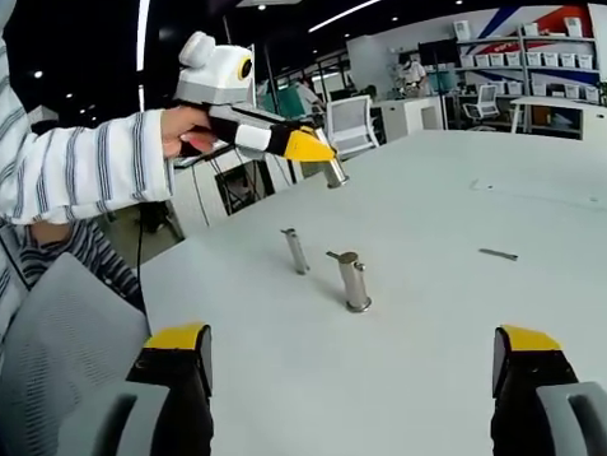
Input: Which of the spot at pixel [354, 400] or the spot at pixel [369, 143] is the shorter distance from the camera?
Output: The spot at pixel [354, 400].
Input: What distance separates the spot at pixel [369, 143] from the spot at pixel [139, 133]? Use millimetres. No need to be exact.
Output: ~2423 mm.
Input: Based on this photo, what's the distance between the spot at pixel [513, 176] and the spot at pixel [482, 55]? Use millimetres. No need to be exact.
Output: ~5055 mm.
Input: camera distance: the spot at pixel [513, 176] less than the spot at pixel [509, 315]?
Output: No.
Input: How distant is the spot at pixel [509, 315] from the spot at pixel [528, 324]? Use millimetres. No need to be exact.
Output: ~23 mm.
